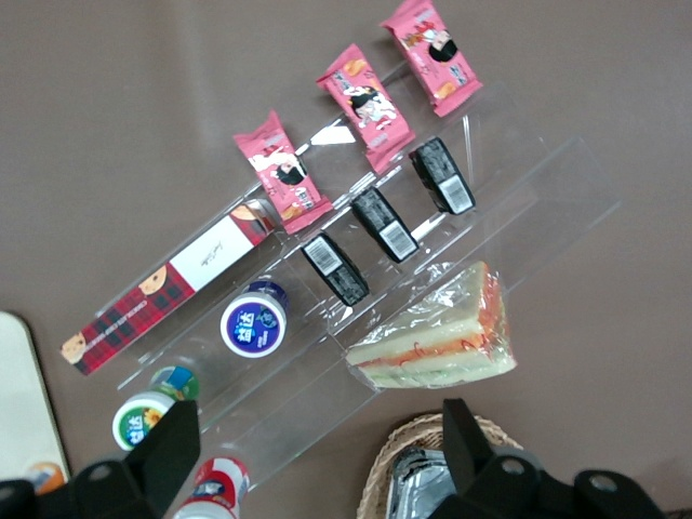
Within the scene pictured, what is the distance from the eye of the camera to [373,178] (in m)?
0.511

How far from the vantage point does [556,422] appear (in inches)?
22.45

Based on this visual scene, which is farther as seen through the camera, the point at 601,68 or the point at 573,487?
the point at 601,68

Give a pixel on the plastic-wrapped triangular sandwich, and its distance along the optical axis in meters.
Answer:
[438,336], 0.305 meters

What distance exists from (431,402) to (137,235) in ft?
1.426

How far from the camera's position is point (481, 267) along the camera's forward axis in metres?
0.372

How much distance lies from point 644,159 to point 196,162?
56.5cm

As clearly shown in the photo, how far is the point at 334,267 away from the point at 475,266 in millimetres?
127

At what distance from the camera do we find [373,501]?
0.516 metres

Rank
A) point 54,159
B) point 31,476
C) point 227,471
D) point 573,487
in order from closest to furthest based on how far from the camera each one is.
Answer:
1. point 573,487
2. point 227,471
3. point 54,159
4. point 31,476

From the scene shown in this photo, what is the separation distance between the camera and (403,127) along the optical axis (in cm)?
44.7

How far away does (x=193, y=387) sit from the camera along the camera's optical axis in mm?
437

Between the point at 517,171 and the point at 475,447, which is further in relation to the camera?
the point at 517,171

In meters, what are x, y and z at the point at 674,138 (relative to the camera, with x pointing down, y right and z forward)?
(-0.155, 0.414, 0.528)

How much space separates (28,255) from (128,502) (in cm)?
55.2

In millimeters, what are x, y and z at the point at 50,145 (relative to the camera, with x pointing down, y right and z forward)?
(-136, -357, 490)

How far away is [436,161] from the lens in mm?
375

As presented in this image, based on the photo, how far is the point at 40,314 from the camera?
515mm
